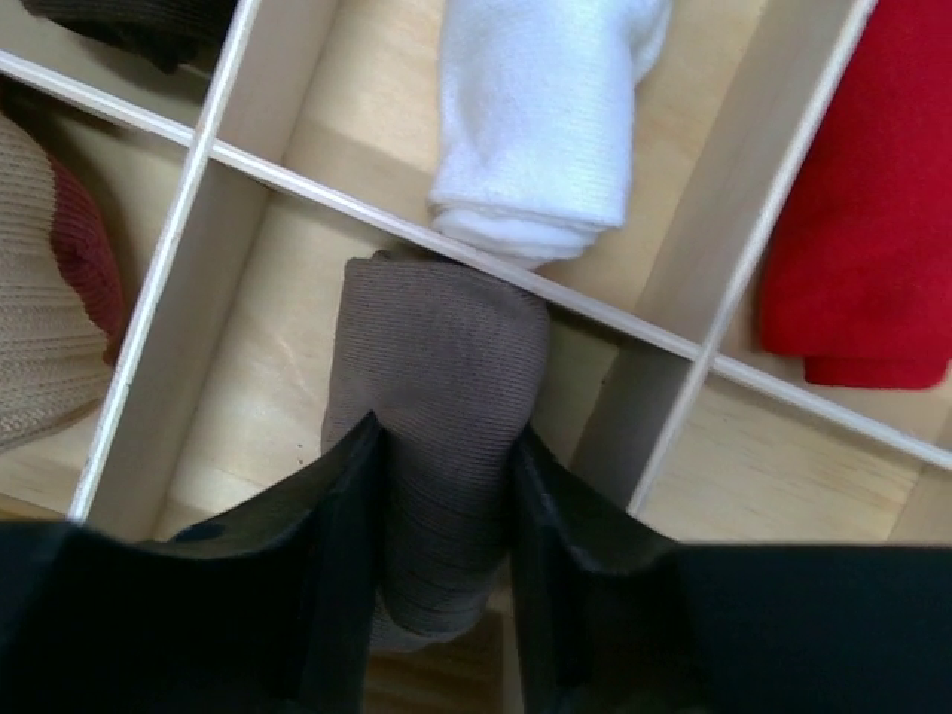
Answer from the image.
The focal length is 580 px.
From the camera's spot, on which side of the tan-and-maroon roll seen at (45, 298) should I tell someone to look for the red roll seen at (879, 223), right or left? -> right
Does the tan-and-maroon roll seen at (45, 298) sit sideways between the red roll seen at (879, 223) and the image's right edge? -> no
